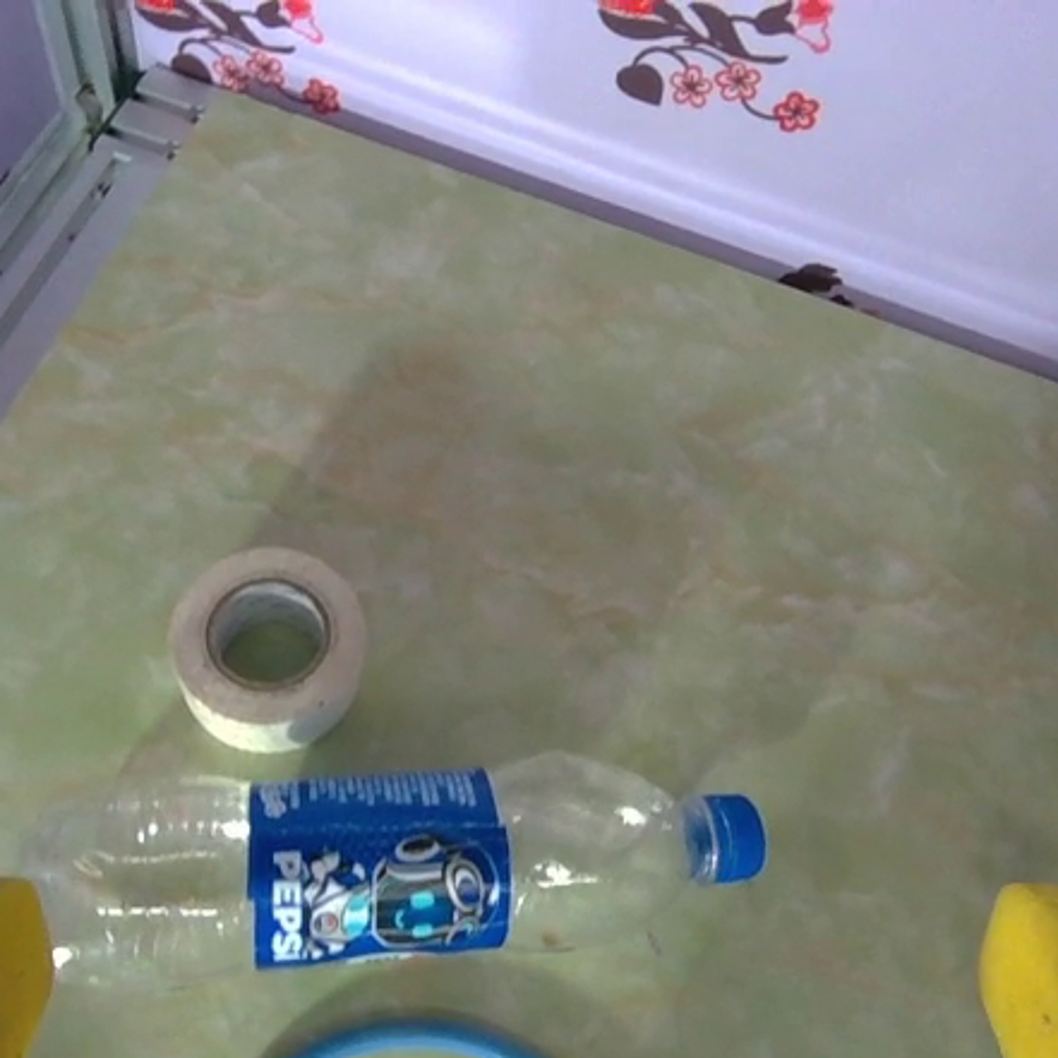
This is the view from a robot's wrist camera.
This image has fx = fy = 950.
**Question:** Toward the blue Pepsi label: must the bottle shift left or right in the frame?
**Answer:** Right.

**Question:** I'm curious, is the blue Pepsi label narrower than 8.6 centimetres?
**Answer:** Yes.

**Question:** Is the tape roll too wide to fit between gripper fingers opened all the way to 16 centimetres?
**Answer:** No.

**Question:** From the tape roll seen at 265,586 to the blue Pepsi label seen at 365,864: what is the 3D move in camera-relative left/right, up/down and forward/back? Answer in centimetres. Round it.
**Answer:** 4 centimetres right, 8 centimetres down, 6 centimetres back.

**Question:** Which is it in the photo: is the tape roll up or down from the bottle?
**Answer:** Up.

